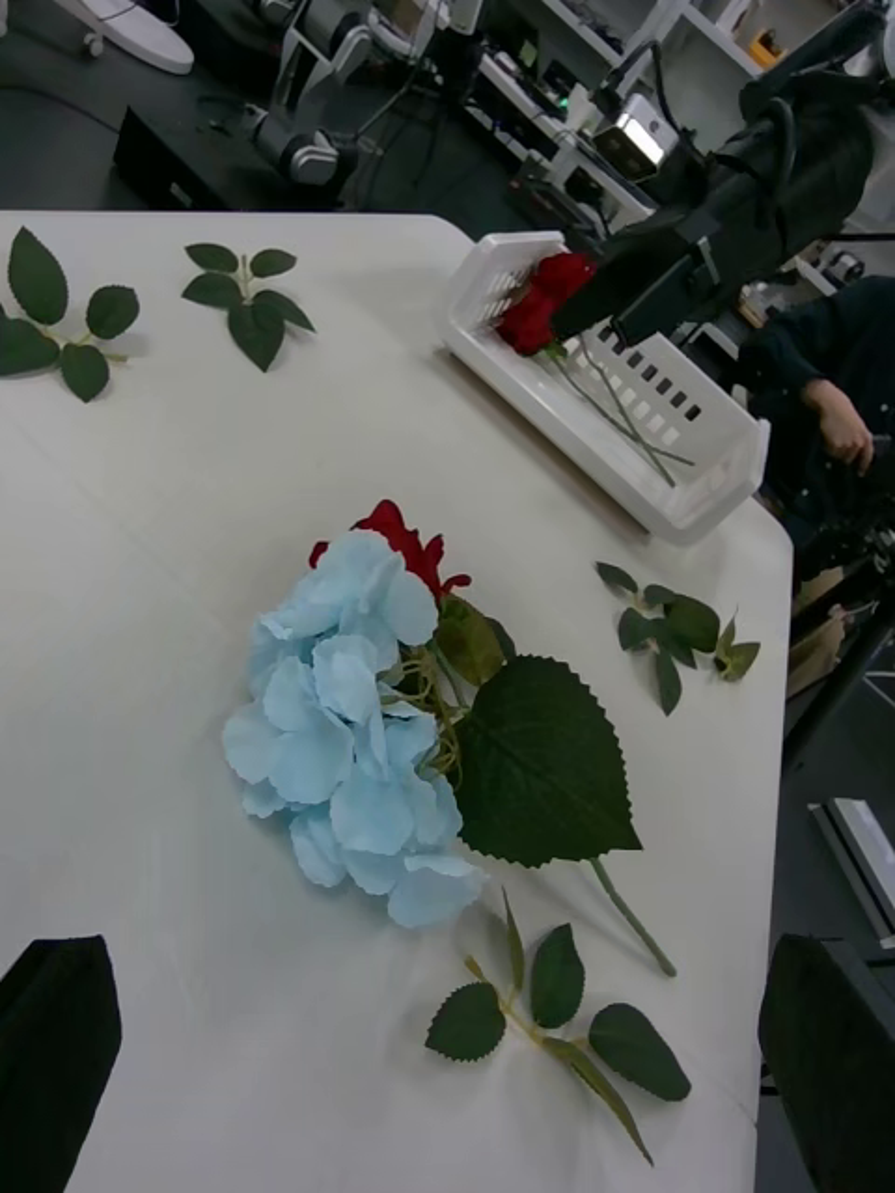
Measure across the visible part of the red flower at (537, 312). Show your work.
Physical size ≈ 13.6 cm
Edges: (513, 346), (580, 254)
Size in pixels = √((580 − 513)² + (346 − 254)²) = 114 px
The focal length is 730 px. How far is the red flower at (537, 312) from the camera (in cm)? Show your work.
Distance = focal length × physical size ÷ size in pixels = 730 × 13.6 ÷ 114 = 87.1 cm
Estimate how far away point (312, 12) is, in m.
2.07
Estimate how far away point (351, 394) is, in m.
0.62
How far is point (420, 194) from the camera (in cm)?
368.1
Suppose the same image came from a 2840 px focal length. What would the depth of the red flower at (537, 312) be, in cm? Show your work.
Distance = focal length × physical size ÷ size in pixels = 2840 × 13.6 ÷ 114 = 338.8 cm
